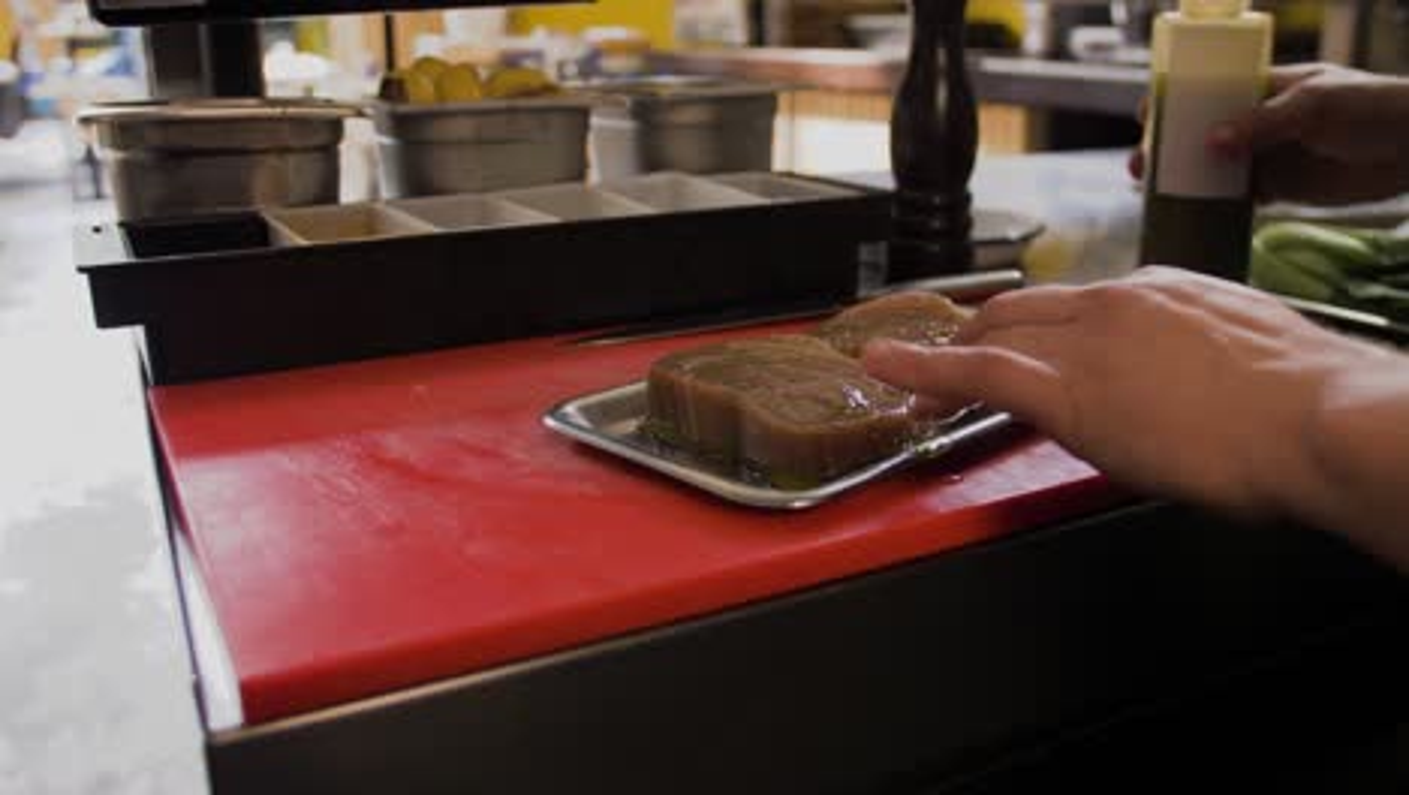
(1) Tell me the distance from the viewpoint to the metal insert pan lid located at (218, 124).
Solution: 47.9 in.
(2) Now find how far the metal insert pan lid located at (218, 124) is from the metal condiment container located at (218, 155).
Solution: 0.9 in.
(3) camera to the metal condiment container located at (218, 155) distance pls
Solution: 48.4 in.
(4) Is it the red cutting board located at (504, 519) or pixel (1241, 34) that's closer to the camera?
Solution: The red cutting board located at (504, 519).
